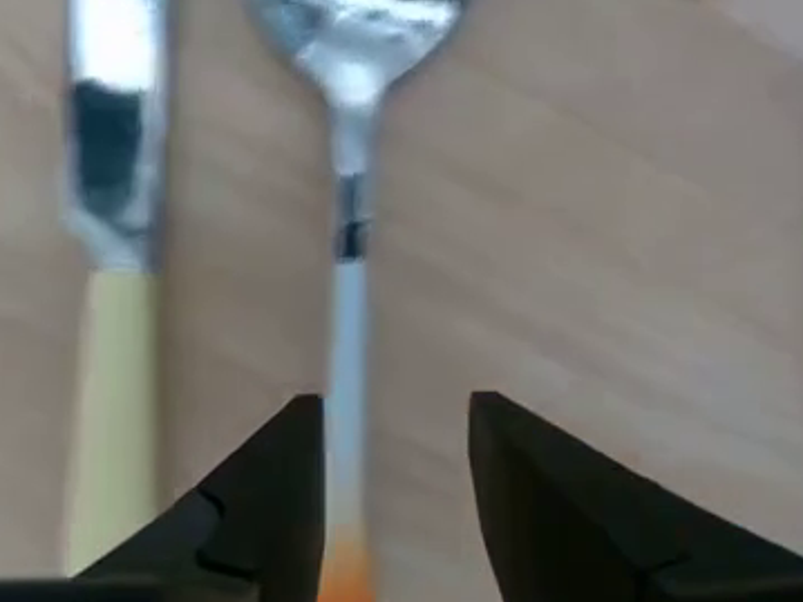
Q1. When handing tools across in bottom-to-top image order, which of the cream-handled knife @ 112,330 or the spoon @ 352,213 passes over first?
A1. the cream-handled knife

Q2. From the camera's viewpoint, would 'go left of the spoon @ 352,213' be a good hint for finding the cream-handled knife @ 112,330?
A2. yes

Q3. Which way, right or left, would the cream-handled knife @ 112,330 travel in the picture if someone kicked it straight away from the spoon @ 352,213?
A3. left

